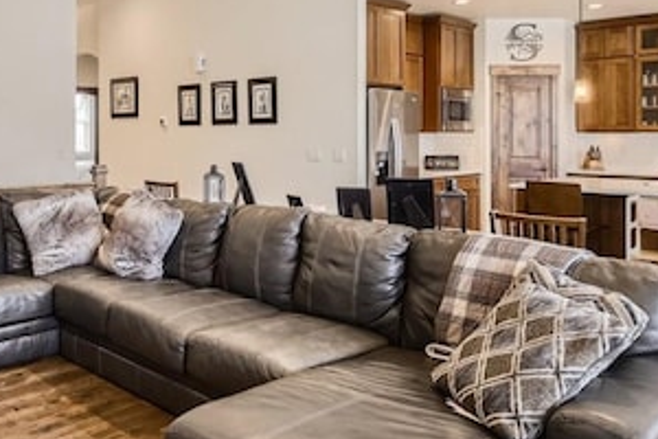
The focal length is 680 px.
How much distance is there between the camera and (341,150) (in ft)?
18.3

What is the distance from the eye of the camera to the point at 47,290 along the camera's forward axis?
3708mm

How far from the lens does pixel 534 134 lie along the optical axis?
27.7 ft

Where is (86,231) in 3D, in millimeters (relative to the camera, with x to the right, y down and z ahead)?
(-1517, 80, 4097)

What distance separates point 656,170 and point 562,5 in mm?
2325

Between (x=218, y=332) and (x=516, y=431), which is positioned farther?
(x=218, y=332)

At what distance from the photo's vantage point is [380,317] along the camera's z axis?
3024 millimetres

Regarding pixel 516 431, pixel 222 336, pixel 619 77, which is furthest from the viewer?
pixel 619 77

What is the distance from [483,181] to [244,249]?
5331 millimetres

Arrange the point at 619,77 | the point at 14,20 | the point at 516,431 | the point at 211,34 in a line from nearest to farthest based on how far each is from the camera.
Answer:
the point at 516,431, the point at 14,20, the point at 211,34, the point at 619,77

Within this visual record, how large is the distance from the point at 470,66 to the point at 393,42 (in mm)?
2220

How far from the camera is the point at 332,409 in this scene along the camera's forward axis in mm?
2142

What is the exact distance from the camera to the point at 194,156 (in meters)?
6.68

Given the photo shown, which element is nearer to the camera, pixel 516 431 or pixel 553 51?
pixel 516 431

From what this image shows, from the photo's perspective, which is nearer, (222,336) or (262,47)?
(222,336)

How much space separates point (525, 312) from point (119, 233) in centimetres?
244

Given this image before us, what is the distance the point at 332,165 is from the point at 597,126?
4.07m

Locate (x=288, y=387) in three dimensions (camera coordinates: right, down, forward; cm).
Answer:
(-15, 54, 231)

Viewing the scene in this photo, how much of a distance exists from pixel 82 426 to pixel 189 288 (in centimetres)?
90

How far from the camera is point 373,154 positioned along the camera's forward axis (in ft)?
18.6

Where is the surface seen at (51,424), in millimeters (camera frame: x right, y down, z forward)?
(-1236, 909, 2976)

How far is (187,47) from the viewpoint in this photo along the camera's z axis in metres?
6.56

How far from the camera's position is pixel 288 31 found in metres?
5.76
